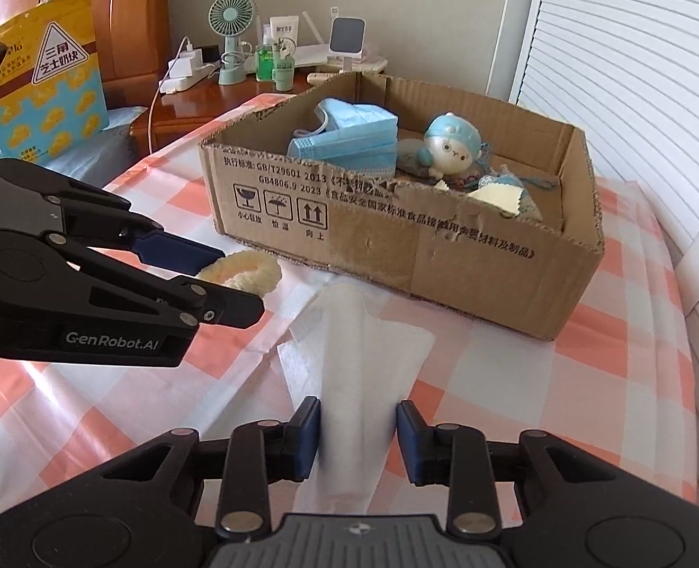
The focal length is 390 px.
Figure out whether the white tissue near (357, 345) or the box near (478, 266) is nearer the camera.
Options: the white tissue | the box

the white tissue

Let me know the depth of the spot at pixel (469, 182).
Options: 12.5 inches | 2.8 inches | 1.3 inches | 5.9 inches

12.5 inches

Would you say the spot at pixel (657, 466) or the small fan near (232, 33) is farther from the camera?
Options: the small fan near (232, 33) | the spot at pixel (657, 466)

the small fan near (232, 33)

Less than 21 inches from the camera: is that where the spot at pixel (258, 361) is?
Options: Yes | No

Yes

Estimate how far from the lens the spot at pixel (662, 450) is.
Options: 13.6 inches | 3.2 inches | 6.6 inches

6.6 inches

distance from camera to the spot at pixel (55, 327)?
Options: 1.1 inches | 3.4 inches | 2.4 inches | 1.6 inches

3.4 inches

